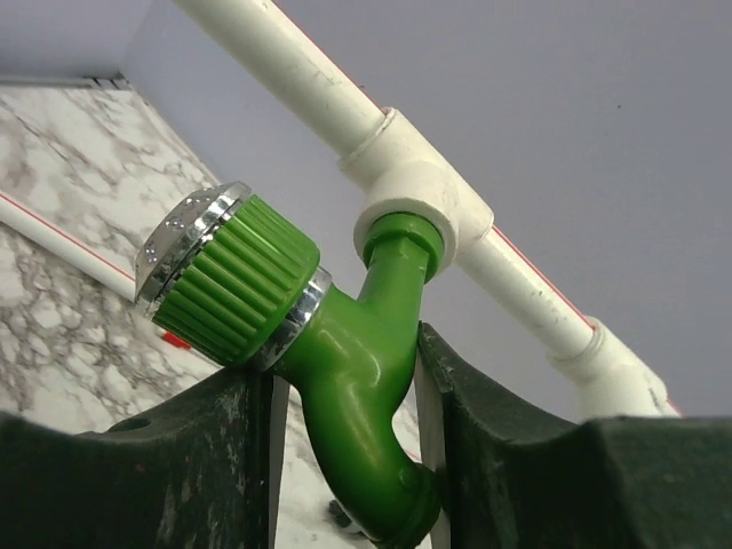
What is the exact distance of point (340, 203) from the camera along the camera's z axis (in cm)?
67.9

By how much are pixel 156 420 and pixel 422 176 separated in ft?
0.411

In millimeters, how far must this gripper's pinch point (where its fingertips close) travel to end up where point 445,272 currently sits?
520

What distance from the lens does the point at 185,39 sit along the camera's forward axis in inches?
26.68

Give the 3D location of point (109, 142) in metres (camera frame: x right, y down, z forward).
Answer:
(-0.359, -0.187, 0.612)

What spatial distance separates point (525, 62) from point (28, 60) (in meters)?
0.648

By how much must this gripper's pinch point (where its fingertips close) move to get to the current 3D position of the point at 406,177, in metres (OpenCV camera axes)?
(0.019, -0.056, 0.017)

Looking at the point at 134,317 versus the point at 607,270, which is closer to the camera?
the point at 134,317

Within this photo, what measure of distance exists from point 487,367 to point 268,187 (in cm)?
44.5

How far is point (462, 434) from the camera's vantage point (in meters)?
0.073

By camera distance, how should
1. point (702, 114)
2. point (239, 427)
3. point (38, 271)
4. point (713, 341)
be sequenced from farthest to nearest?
1. point (713, 341)
2. point (702, 114)
3. point (38, 271)
4. point (239, 427)

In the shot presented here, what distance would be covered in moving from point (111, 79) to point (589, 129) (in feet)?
2.350

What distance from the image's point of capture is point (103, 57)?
0.692 meters

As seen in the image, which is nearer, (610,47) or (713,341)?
(610,47)

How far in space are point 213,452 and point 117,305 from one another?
47.4 cm

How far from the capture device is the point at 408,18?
554 mm

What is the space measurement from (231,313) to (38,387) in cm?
40.5

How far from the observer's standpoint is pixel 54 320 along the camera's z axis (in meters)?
0.427

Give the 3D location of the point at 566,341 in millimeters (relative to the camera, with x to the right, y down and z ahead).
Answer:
(97, 31, 220)

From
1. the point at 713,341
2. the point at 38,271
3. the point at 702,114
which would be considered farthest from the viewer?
the point at 713,341

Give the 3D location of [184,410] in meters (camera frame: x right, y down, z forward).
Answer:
(-0.033, 0.023, 0.079)

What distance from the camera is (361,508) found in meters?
0.100

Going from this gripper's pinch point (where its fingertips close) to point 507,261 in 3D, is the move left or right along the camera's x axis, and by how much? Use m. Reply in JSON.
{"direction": "right", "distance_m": 0.067}

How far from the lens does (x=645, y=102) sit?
19.48 inches

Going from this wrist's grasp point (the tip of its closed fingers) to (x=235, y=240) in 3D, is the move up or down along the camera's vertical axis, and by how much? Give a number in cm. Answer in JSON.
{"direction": "up", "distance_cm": 2.7}

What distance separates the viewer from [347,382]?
10.4cm
